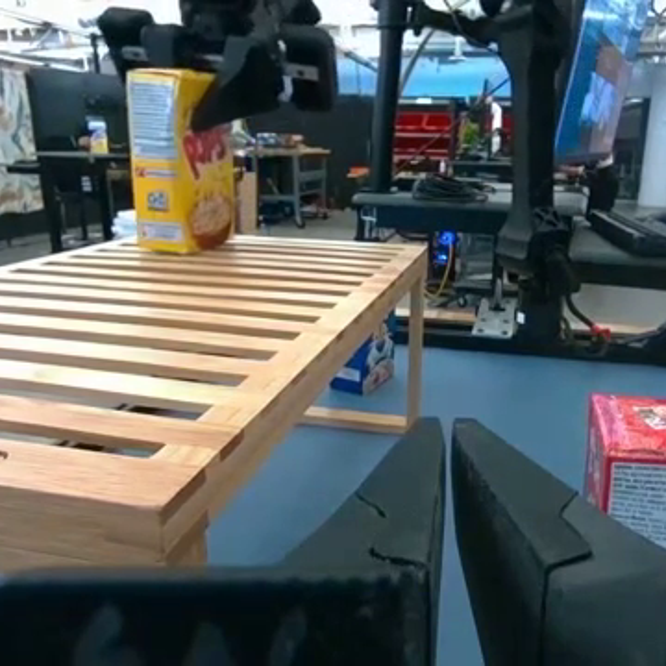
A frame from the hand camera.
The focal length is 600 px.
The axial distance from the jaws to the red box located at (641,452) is 13.6 centimeters.
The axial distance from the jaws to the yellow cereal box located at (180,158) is 33.4 centimeters.
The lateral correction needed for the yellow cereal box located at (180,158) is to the left.
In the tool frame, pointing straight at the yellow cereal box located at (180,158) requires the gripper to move up.
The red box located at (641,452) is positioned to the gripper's right.
